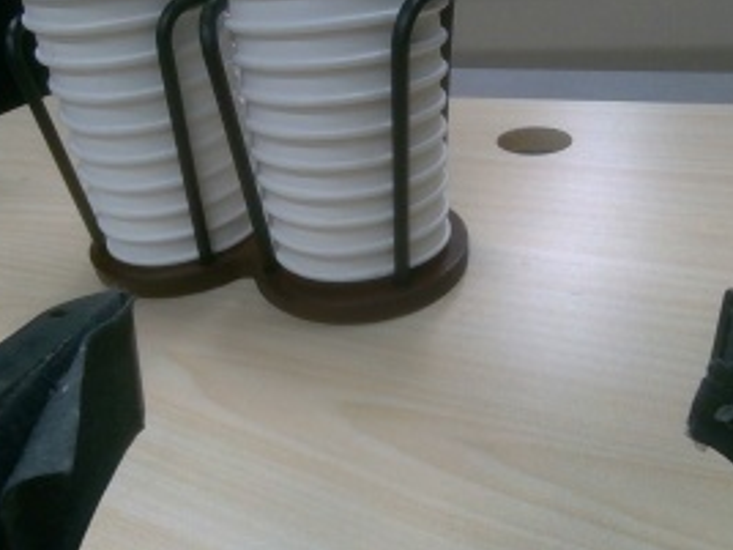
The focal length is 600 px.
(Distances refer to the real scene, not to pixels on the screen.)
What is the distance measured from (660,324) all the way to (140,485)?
0.678ft

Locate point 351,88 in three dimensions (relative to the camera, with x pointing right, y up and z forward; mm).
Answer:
(-5, 66, 212)

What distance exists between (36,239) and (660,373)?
1.137 ft

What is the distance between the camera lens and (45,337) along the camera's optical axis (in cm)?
7.5

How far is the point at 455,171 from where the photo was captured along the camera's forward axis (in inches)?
14.92

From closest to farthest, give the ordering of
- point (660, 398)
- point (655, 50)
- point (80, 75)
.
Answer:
point (660, 398) < point (80, 75) < point (655, 50)

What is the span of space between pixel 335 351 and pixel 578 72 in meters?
1.618

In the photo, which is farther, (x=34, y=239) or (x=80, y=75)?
(x=34, y=239)

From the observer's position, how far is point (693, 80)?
1.540 metres

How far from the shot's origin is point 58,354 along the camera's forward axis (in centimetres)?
7.2

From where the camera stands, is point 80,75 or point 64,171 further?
point 64,171

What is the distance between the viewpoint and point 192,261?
0.294 m

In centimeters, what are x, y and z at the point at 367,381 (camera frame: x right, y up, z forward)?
(0.1, -4.1, 23.3)

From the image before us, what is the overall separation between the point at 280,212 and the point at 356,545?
135mm

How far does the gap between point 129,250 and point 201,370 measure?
84mm

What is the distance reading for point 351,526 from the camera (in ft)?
0.598

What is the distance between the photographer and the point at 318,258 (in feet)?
0.841

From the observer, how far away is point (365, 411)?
0.723 ft

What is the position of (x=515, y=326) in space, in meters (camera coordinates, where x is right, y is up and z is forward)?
(0.062, -0.022, 0.250)

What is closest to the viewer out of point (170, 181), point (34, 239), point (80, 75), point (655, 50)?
point (80, 75)

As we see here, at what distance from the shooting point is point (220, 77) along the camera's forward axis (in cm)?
22.9

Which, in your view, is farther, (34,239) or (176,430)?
(34,239)

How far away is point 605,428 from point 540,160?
0.725ft
